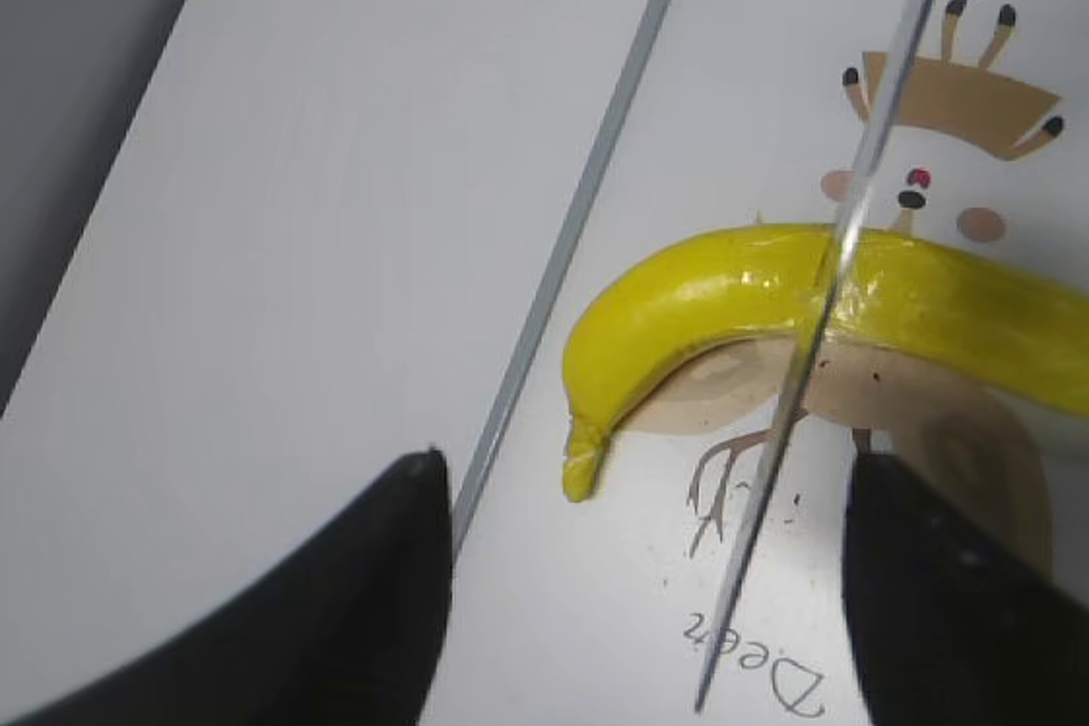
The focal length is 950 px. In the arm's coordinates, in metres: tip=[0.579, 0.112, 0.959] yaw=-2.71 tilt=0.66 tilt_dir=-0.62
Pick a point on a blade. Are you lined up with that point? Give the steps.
Blade: at (835, 264)
Spot straight below the gripper: (855, 496)
Error right in the image: about 0.002 m
Error up in the image: about 0.065 m
Image right, in the arm's axes = (cos(yaw), sin(yaw)) = (cos(-2.71), sin(-2.71)) = (-0.908, -0.418)
Image up, in the arm's axes = (-sin(yaw), cos(yaw)) = (0.418, -0.908)
Move = error right * image right + error up * image up = 0.002 * (-0.908, -0.418) + 0.065 * (0.418, -0.908) = (0.025, -0.060) m
New position = tip + move = (0.579, 0.112) + (0.025, -0.060) = (0.604, 0.052) m
Distance to move = sqrt(0.025^2 + (-0.060)^2) = 0.065 m
Lined up (within 0.02 m)? 0.065 >= 0.02, so no
